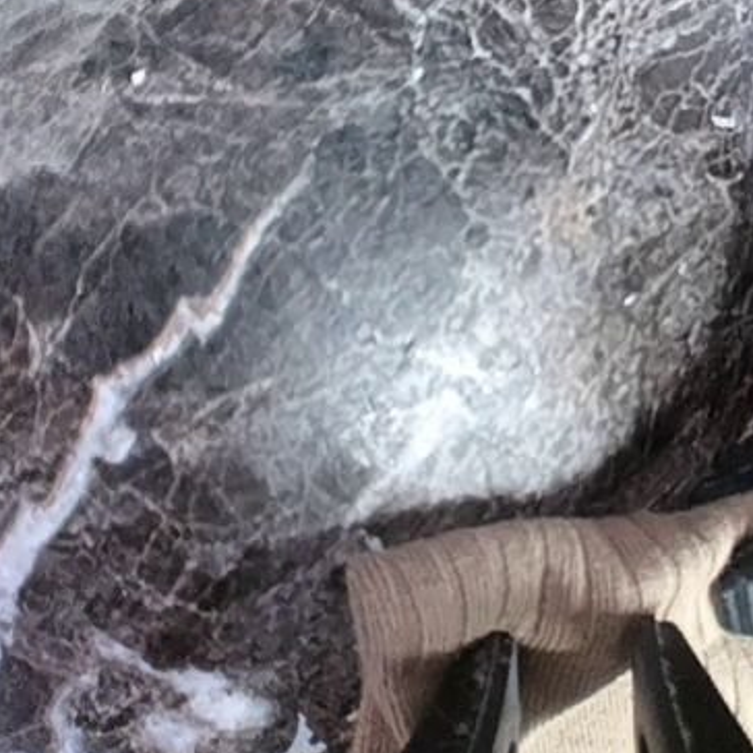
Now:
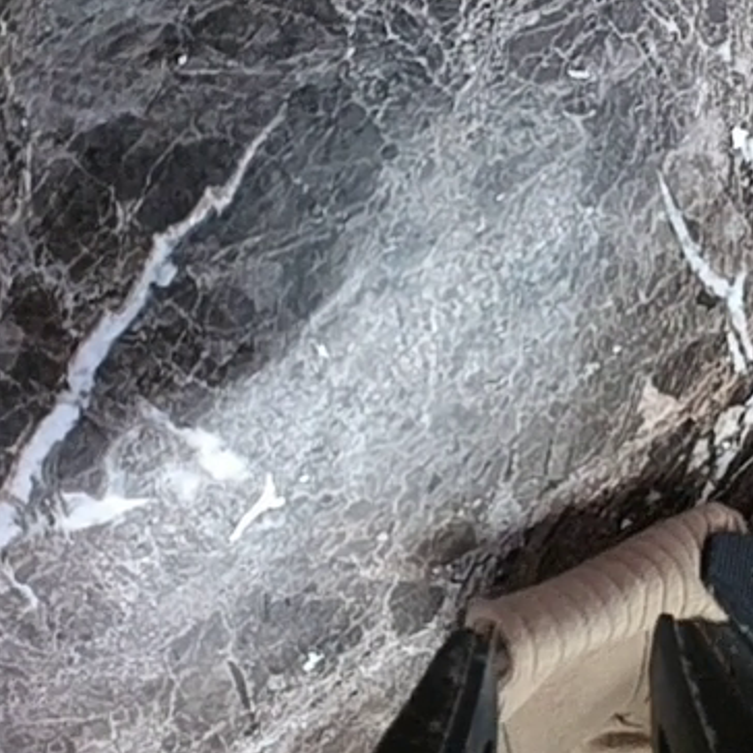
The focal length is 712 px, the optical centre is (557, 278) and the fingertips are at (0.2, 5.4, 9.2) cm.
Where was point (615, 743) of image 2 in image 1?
out of view
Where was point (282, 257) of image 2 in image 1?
[309, 410]
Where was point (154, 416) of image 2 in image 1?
[118, 656]
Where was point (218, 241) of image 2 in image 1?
[202, 387]
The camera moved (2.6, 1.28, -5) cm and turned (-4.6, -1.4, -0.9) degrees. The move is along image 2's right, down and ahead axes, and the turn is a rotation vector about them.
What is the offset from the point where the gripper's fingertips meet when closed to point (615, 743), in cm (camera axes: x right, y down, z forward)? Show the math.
Match in image 1: out of view, so can't triangulate
Depth by eye: about 19.7 cm
Right of the camera: about 1.9 cm
Down from the camera: about 15.1 cm
Offset = (right, down, depth) - fingertips = (1.9, 15.1, 19.7) - (0.2, 5.4, 9.2) = (1.7, 9.7, 10.5) cm
Between the fingers? no
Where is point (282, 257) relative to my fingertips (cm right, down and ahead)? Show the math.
Match in image 1: (309, 410)
Lens distortion: noticeable, but triangulation still works here
Corrected for the turn = (309, 410) rotated by (4.6, 1.4, 0.9) degrees = (329, 347)
Parallax in y = 347 - 257 = 90 px
Pixels from centre = 347 - 278 = 69 px
Depth = (focal length * move down - pixels from centre * move ahead) / parallax = (712 * 1.28 - 69 * (-5)) / 90 = (911.36 - (-345)) / 90 = 1256.36 / 90 = 14.0 cm
Right of the camera: about -5.7 cm
Down from the camera: about -0.4 cm
Offset = (right, down, depth) - fingertips = (-5.7, -0.4, 14.0) - (0.2, 5.4, 9.2) = (-5.9, -5.8, 4.8) cm
Between the fingers? no
